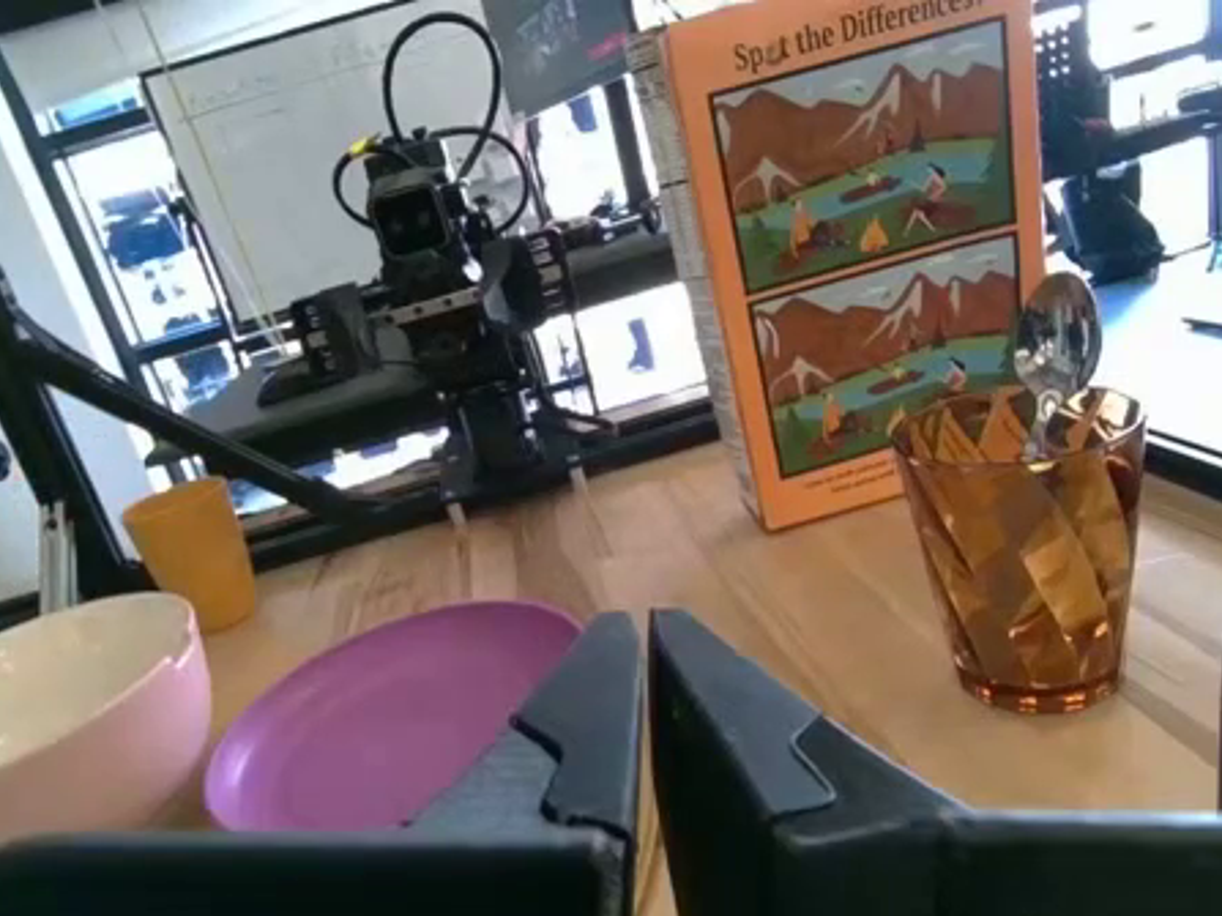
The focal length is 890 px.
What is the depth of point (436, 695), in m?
0.477
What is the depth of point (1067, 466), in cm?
30.4
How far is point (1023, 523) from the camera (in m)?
0.316
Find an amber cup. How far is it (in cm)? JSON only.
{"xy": [1026, 518], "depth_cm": 31.5}
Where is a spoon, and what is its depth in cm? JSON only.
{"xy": [1059, 332], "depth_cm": 34.7}
